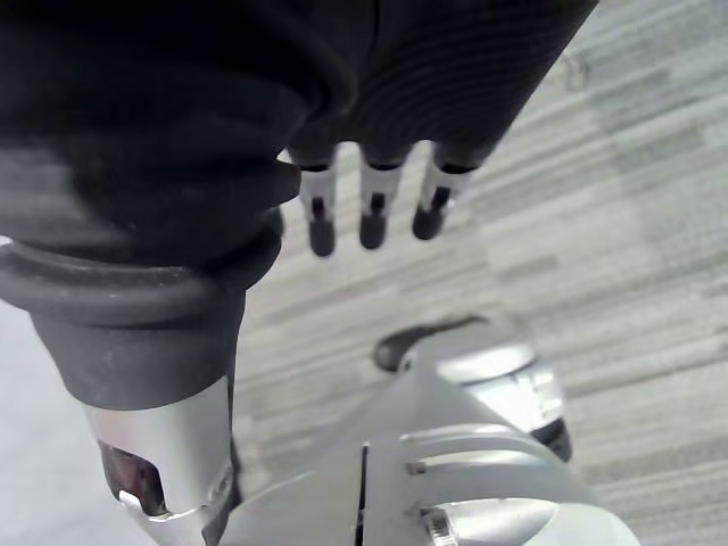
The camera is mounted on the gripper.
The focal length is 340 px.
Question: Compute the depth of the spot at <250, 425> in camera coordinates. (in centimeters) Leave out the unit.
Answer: 65.9

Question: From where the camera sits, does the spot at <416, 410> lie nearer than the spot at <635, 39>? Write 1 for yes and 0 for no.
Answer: 1

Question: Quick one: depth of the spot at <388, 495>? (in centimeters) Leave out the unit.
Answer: 12.5

